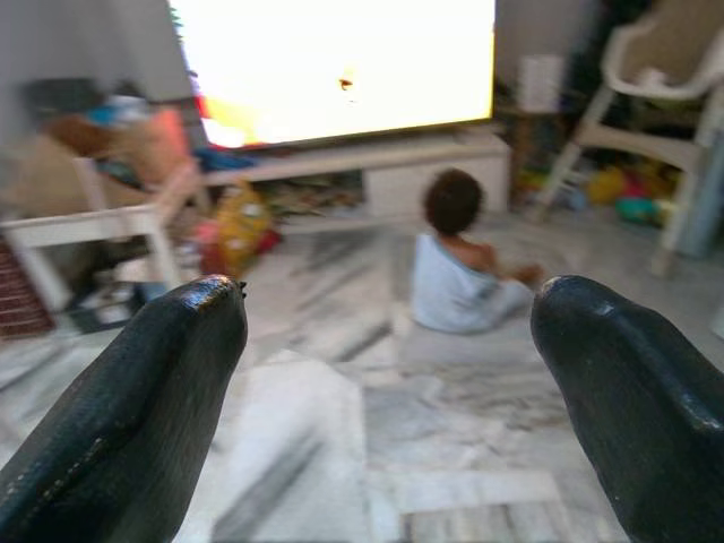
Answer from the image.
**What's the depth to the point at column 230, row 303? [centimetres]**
9

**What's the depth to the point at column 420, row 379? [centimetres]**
117

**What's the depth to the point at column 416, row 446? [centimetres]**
101

